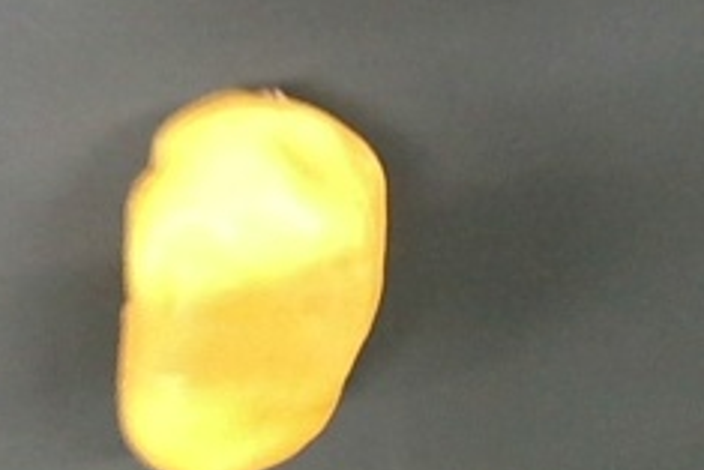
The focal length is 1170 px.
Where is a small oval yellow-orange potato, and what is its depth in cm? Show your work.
Position in the image: (256, 205)
Edges: (128, 282), (380, 294)
Apparent size = sqrt((380 - 128)^2 + (294 - 282)^2) = 252 px
Actual size ≈ 5.6 cm
Depth = focal length * actual size / apparent size = 1170 * 5.6 / 252 = 26.0 cm
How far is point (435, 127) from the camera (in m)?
0.291
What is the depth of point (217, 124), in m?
0.258
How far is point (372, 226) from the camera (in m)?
0.258
